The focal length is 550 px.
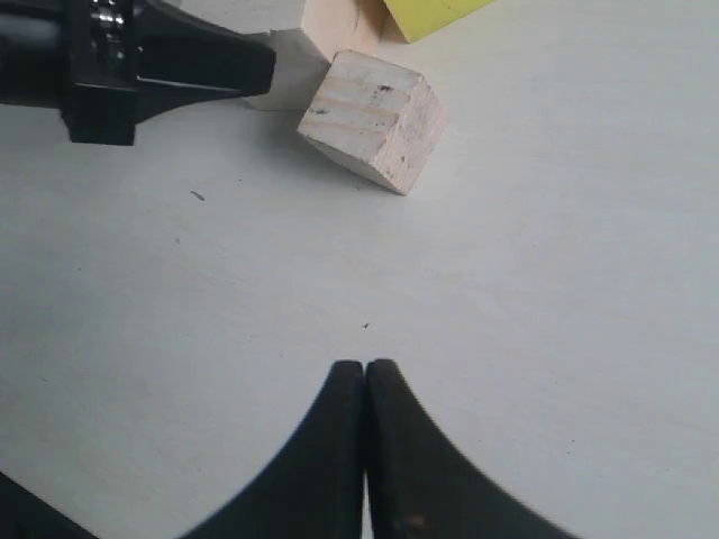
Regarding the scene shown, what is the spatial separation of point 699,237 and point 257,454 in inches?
9.65

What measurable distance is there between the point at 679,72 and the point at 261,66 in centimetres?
19.6

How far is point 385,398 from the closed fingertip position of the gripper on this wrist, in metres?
0.024

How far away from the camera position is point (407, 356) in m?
0.286

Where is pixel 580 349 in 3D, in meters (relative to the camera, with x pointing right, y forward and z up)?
(0.101, 0.254, -0.046)

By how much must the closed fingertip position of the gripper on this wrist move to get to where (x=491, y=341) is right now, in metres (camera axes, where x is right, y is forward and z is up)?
(0.064, 0.150, -0.012)

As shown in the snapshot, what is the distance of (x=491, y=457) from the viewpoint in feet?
0.848

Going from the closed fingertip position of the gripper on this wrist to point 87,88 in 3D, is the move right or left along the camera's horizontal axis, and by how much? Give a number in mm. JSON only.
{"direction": "left", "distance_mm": 97}

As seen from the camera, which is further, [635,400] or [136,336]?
[136,336]

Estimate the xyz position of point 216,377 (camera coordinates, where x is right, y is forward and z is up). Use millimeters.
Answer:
(-84, 331, -77)

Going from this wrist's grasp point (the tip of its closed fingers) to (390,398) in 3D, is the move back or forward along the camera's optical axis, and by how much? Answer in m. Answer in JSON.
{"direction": "back", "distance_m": 0.023}

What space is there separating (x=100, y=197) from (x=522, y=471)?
0.335 meters

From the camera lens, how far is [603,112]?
0.900 ft

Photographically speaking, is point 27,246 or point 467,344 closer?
point 467,344

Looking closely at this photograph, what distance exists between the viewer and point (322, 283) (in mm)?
316

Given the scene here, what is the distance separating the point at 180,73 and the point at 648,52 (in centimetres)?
22.0

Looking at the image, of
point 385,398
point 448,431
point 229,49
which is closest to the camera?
point 385,398

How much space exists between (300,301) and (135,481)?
0.494 ft

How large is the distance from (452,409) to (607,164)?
14.0 cm

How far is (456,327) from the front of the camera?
279 mm

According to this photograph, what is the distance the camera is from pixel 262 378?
0.318 meters

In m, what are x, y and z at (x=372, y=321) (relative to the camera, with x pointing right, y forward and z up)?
(0.008, 0.298, -0.040)

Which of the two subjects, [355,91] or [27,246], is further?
[27,246]

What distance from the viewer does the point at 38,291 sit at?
16.21 inches

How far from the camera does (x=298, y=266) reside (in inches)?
12.79

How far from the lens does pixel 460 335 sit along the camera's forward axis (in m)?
0.277

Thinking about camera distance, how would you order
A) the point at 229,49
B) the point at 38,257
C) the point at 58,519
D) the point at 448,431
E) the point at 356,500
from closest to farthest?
the point at 356,500 → the point at 229,49 → the point at 448,431 → the point at 58,519 → the point at 38,257
